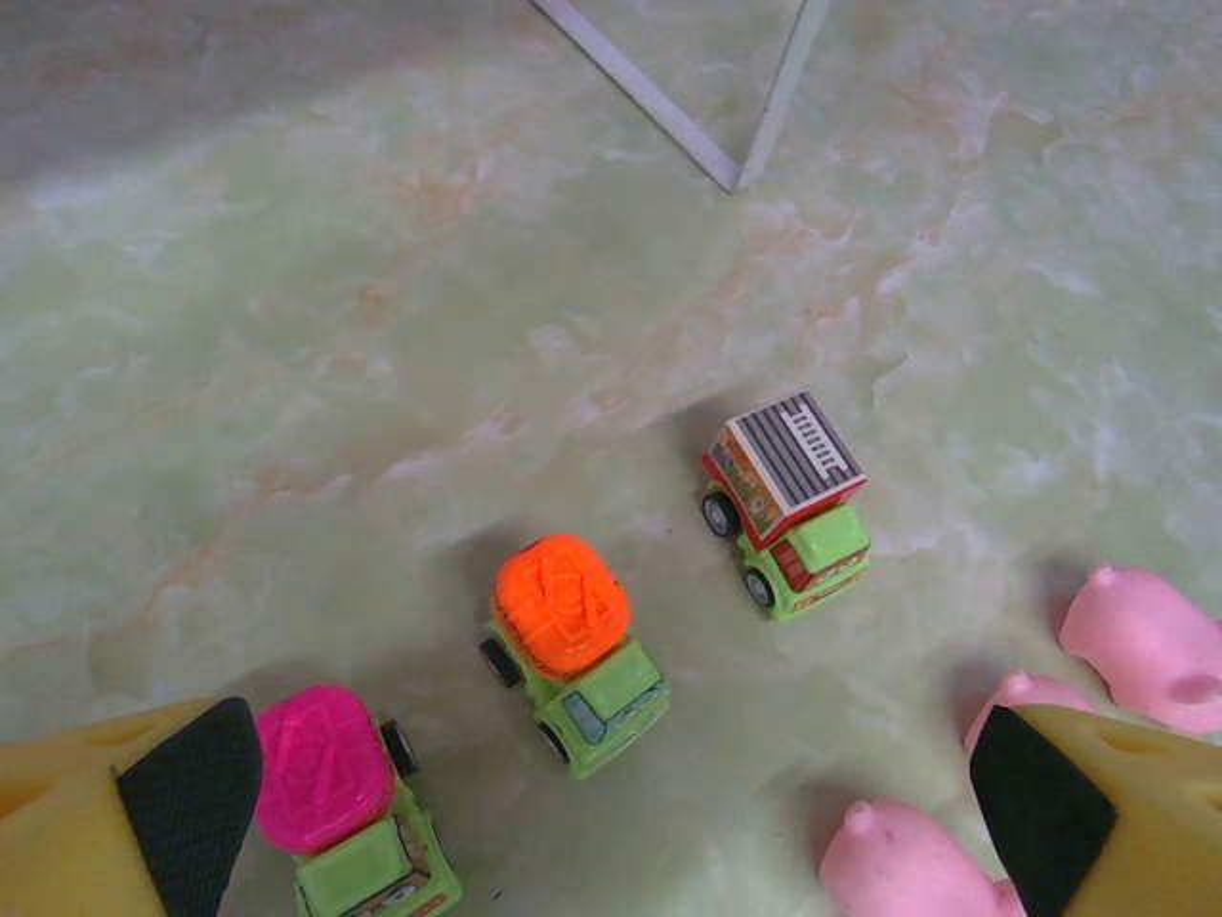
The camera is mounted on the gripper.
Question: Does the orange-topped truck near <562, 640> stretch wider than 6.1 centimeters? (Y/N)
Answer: N

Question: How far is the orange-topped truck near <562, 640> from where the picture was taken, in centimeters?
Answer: About 16.0 centimeters

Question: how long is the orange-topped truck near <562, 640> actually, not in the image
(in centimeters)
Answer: About 5.1 centimeters

